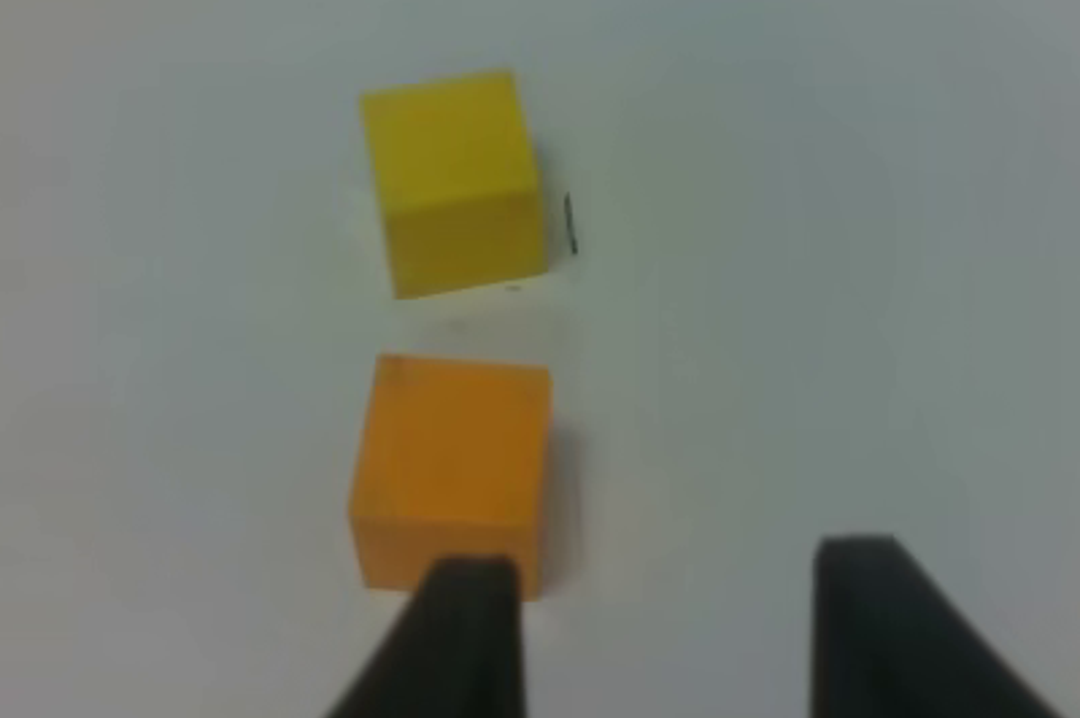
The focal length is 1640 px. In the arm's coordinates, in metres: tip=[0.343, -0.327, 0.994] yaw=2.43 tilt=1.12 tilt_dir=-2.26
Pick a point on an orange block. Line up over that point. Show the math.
Orange block: at (449, 473)
Where the gripper would land: below the image
Gap right in the image ≈ -0.034 m
Gap up in the image ≈ 0.139 m
Image right, in the arm's axes = (cos(yaw), sin(yaw)) = (cos(2.43), sin(2.43)) = (-0.757, 0.653)
Image up, in the arm's axes = (-sin(yaw), cos(yaw)) = (-0.653, -0.757)
Move = gap right * image right + gap up * image up = -0.034 * (-0.757, 0.653) + 0.139 * (-0.653, -0.757) = (-0.065, -0.127) m
Goal = tip + move = (0.343, -0.327) + (-0.065, -0.127) = (0.278, -0.454) m
Distance to move = sqrt((-0.065)^2 + (-0.127)^2) = 0.143 m
Lined up before moving (within 0.02 m)? 0.143 >= 0.02, so no
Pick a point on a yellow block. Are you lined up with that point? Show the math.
Yellow block: at (449, 179)
Where the gripper would land: below the image
Gap right in the image ≈ -0.037 m
Gap up in the image ≈ 0.220 m
Image right, in the arm's axes = (cos(yaw), sin(yaw)) = (cos(2.43), sin(2.43)) = (-0.757, 0.653)
Image up, in the arm's axes = (-sin(yaw), cos(yaw)) = (-0.653, -0.757)
Move = gap right * image right + gap up * image up = -0.037 * (-0.757, 0.653) + 0.220 * (-0.653, -0.757) = (-0.116, -0.191) m
Goal = tip + move = (0.343, -0.327) + (-0.116, -0.191) = (0.227, -0.518) m
Distance to move = sqrt((-0.116)^2 + (-0.191)^2) = 0.223 m
Lined up (within 0.02 m)? 0.223 >= 0.02, so no
